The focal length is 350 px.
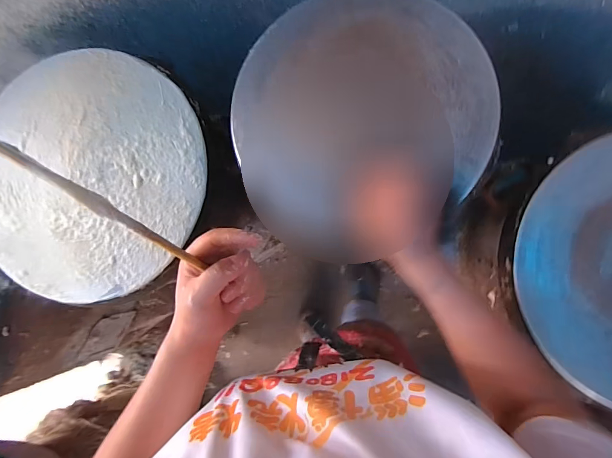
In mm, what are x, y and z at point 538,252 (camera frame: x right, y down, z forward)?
(315, 32, 457)

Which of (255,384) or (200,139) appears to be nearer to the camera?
(255,384)

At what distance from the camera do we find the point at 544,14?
631 mm

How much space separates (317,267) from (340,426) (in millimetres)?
1116

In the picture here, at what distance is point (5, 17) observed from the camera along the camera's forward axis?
56.7 centimetres

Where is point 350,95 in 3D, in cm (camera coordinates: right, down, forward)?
(6.4, -19.0, 48.7)

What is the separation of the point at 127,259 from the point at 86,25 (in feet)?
1.41

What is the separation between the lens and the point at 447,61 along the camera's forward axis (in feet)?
1.57

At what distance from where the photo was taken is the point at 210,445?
10.61 inches

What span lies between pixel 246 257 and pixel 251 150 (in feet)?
0.80

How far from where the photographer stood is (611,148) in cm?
44.3

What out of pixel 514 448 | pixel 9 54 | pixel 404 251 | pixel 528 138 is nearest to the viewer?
pixel 514 448

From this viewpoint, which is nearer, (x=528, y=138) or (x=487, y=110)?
(x=487, y=110)

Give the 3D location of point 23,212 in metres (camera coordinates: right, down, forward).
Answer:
(-0.428, -0.025, 0.554)

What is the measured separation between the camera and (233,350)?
4.671ft

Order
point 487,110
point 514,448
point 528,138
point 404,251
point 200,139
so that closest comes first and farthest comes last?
point 514,448 → point 404,251 → point 487,110 → point 200,139 → point 528,138

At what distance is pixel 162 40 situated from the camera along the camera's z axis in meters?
0.73

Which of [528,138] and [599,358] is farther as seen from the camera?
[528,138]

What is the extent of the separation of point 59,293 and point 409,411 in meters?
0.53

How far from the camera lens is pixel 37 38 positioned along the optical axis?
2.020ft

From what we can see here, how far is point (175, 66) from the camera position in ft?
2.65

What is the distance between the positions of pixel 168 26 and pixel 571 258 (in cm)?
79.9

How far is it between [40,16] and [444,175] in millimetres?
680
